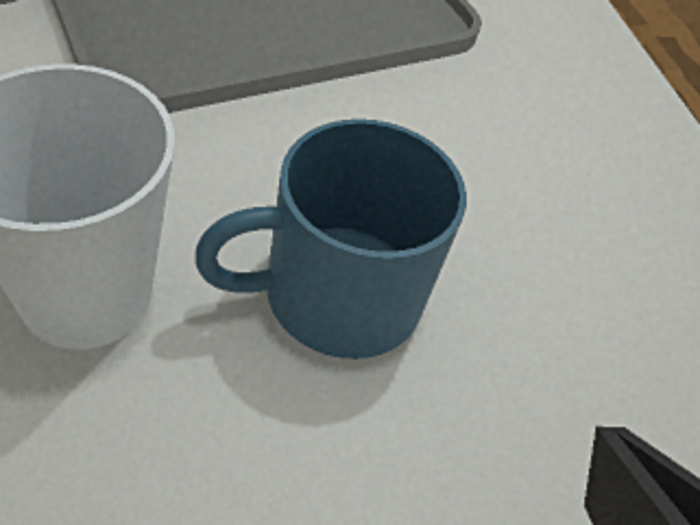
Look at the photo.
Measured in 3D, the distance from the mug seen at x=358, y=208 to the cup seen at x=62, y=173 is 15 centimeters.
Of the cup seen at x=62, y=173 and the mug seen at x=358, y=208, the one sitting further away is the mug.
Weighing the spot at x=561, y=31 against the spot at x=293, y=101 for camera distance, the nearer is the spot at x=293, y=101.
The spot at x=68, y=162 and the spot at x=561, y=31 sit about 38 centimeters from each other.
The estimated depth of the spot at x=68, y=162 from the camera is 33 centimeters.
